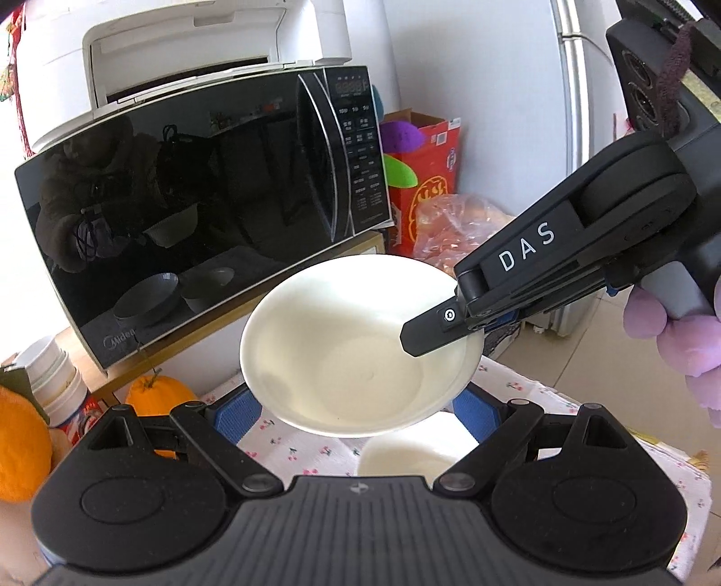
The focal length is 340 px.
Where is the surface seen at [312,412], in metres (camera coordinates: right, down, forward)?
(-0.020, 0.047, 0.143)

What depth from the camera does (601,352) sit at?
2.521 ft

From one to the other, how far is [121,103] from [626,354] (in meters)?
1.188

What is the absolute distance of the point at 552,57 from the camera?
0.472 m

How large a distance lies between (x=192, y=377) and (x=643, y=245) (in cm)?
48.8

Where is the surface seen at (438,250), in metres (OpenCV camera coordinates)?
(0.177, -0.121, 0.714)

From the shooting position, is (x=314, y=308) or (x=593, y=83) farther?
(x=593, y=83)

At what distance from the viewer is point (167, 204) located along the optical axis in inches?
11.84

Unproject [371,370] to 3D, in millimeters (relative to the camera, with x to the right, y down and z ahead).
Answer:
(7, 33, 170)

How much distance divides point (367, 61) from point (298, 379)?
0.883 m

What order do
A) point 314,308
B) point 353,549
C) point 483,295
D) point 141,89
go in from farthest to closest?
point 141,89, point 314,308, point 483,295, point 353,549

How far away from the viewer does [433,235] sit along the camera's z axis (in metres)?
0.725

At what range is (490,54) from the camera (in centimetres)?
57.0

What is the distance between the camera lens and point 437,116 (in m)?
0.766

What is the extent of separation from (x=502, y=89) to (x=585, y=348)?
2.372 ft

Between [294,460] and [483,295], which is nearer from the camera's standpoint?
[483,295]

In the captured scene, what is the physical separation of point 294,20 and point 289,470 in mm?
559

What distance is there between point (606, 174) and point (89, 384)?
20.67 inches

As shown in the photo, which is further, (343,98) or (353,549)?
(343,98)

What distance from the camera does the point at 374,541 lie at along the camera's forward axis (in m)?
0.044

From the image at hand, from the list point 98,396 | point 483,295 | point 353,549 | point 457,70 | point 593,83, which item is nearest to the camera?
point 353,549

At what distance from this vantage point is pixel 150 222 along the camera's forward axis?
0.294 meters

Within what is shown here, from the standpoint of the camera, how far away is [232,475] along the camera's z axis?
0.062 m
